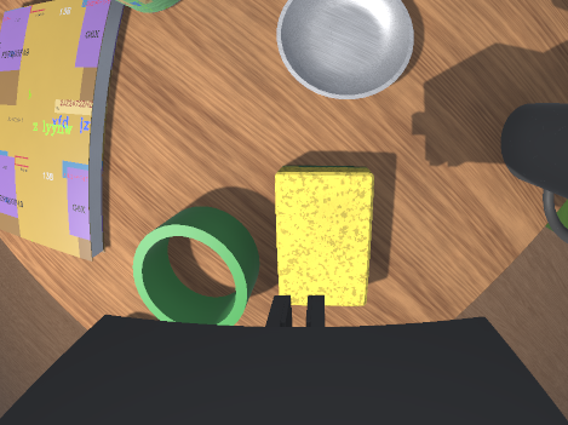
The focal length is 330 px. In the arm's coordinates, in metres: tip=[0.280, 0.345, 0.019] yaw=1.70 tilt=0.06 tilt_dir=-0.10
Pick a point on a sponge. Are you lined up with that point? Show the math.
Sponge: at (323, 233)
Spot straight below the gripper: (311, 228)
Error right in the image ≈ 0.009 m
Error up in the image ≈ -0.003 m
Image right, in the arm's axes = (cos(yaw), sin(yaw)) = (cos(1.70), sin(1.70)) = (-0.129, 0.992)
Image up, in the arm's axes = (-sin(yaw), cos(yaw)) = (-0.992, -0.129)
Move = error right × image right + error up × image up = 0.009 × (-0.129, 0.992) + (-0.003) × (-0.992, -0.129) = (0.002, 0.009) m
Goal = tip + move = (0.280, 0.345) + (0.002, 0.009) = (0.282, 0.354) m
Distance to move = √(0.002² + 0.009²) = 0.009 m
Lined up (within 0.02 m)? 0.009 < 0.02, so yes
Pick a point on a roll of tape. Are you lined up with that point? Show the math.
Roll of tape: at (171, 288)
Spot straight below the gripper: (311, 228)
Error right in the image ≈ -0.123 m
Error up in the image ≈ -0.060 m
Image right, in the arm's axes = (cos(yaw), sin(yaw)) = (cos(1.70), sin(1.70)) = (-0.129, 0.992)
Image up, in the arm's axes = (-sin(yaw), cos(yaw)) = (-0.992, -0.129)
Move = error right × image right + error up × image up = -0.123 × (-0.129, 0.992) + (-0.060) × (-0.992, -0.129) = (0.075, -0.114) m
Goal = tip + move = (0.280, 0.345) + (0.075, -0.114) = (0.355, 0.231) m
Distance to move = √(0.075² + (-0.114)²) = 0.136 m
Lined up (within 0.02 m)? 0.136 ≥ 0.02, so no
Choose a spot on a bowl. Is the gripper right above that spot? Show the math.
Bowl: at (345, 45)
Spot straight below the gripper: (311, 228)
Error right in the image ≈ 0.026 m
Error up in the image ≈ 0.128 m
Image right, in the arm's axes = (cos(yaw), sin(yaw)) = (cos(1.70), sin(1.70)) = (-0.129, 0.992)
Image up, in the arm's axes = (-sin(yaw), cos(yaw)) = (-0.992, -0.129)
Move = error right × image right + error up × image up = 0.026 × (-0.129, 0.992) + 0.128 × (-0.992, -0.129) = (-0.130, 0.009) m
Goal = tip + move = (0.280, 0.345) + (-0.130, 0.009) = (0.150, 0.354) m
Distance to move = √((-0.130)² + 0.009²) = 0.130 m
Lined up (within 0.02 m)? 0.130 ≥ 0.02, so no
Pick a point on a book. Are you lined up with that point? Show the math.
Book: at (53, 122)
Spot straight below the gripper: (311, 228)
Error right in the image ≈ -0.223 m
Error up in the image ≈ 0.092 m
Image right, in the arm's axes = (cos(yaw), sin(yaw)) = (cos(1.70), sin(1.70)) = (-0.129, 0.992)
Image up, in the arm's axes = (-sin(yaw), cos(yaw)) = (-0.992, -0.129)
Move = error right × image right + error up × image up = -0.223 × (-0.129, 0.992) + 0.092 × (-0.992, -0.129) = (-0.062, -0.233) m
Goal = tip + move = (0.280, 0.345) + (-0.062, -0.233) = (0.218, 0.112) m
Distance to move = √((-0.062)² + (-0.233)²) = 0.241 m
Lined up (within 0.02 m)? 0.241 ≥ 0.02, so no
